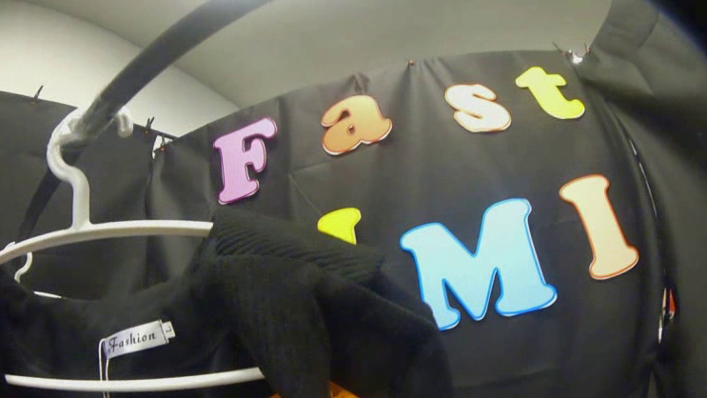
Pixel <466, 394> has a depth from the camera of 547 millimetres.
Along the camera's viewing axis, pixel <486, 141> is 797 millimetres out.
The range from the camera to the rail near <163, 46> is 101 millimetres.
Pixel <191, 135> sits 1147 millimetres from the camera.
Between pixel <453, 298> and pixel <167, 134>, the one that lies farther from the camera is pixel <167, 134>.
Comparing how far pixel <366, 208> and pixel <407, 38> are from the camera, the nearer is pixel <366, 208>.
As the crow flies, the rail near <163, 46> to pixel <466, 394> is 823 millimetres.
